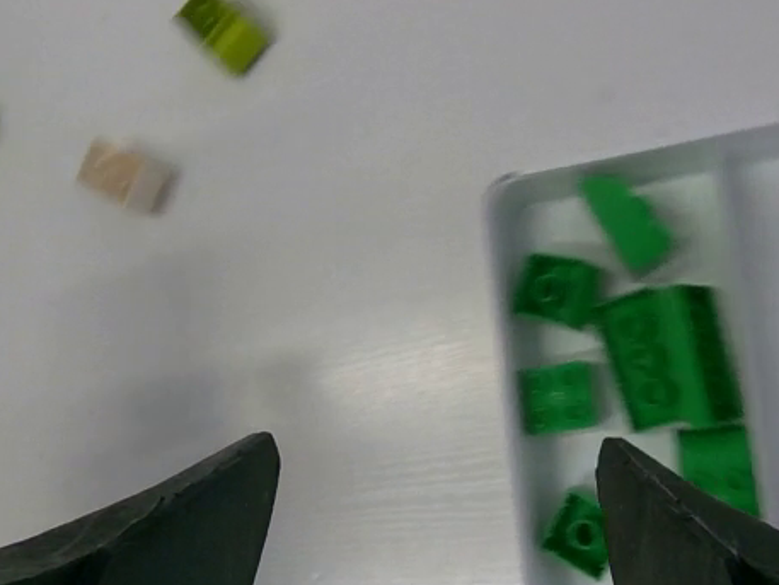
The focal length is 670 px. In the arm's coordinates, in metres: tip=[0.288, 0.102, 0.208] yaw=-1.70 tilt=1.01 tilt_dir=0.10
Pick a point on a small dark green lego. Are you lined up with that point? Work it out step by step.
Small dark green lego: at (556, 393)
Where the gripper would land if lowered vertically: (584, 441)
Gap right in the image ≈ -0.009 m
Gap up in the image ≈ 0.022 m
Image right, in the arm's axes = (cos(yaw), sin(yaw)) = (cos(-1.70), sin(-1.70)) = (-0.129, -0.992)
Image up, in the arm's axes = (-sin(yaw), cos(yaw)) = (0.992, -0.129)
Move = gap right · image right + gap up · image up = -0.009 · (-0.129, -0.992) + 0.022 · (0.992, -0.129) = (0.023, 0.006) m
Goal = tip + move = (0.288, 0.102) + (0.023, 0.006) = (0.311, 0.108) m
Distance to move = √(0.023² + 0.006²) = 0.024 m
Lined up (within 0.02 m)? 0.024 ≥ 0.02, so no
